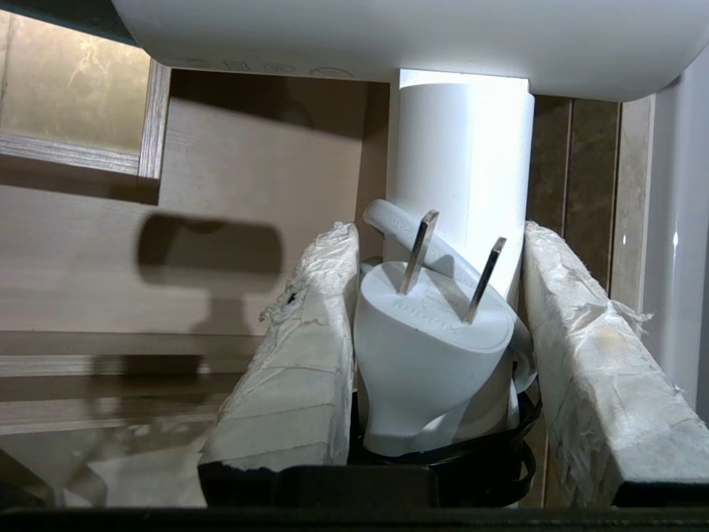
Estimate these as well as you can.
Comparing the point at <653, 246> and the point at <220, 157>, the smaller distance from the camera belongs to the point at <653, 246>.
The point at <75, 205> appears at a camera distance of 544 millimetres.
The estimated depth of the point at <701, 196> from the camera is 387 millimetres.
